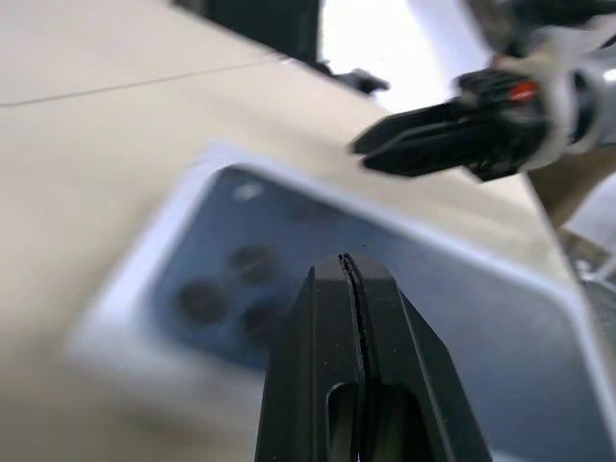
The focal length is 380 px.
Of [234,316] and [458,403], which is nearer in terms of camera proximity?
[458,403]

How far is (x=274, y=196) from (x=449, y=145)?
0.110 m

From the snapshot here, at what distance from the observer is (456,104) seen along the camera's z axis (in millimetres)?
224

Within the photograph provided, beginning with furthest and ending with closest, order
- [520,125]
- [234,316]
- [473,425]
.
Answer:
[520,125] > [234,316] > [473,425]

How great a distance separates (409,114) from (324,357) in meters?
0.198

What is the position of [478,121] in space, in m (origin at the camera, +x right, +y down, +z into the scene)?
(0.096, -0.063, 0.212)

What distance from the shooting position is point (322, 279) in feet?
0.254

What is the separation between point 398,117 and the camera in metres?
0.225

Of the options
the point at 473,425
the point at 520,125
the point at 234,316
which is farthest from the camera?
the point at 520,125

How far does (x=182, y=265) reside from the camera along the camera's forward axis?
4.75 inches

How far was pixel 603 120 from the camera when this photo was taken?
0.228 metres

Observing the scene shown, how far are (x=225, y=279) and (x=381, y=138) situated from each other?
0.449 feet

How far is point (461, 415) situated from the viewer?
0.182 ft

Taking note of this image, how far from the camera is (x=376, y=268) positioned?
0.084 metres

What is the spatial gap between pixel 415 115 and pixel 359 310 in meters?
0.185

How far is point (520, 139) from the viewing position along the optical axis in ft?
0.689

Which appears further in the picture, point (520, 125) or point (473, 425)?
point (520, 125)

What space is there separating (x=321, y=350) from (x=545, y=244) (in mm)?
409

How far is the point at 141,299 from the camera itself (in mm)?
120

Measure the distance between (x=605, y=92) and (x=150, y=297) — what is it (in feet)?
0.893

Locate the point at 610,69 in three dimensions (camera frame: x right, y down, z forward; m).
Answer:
(0.183, -0.099, 0.226)

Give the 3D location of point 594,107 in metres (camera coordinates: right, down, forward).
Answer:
(0.172, -0.076, 0.224)
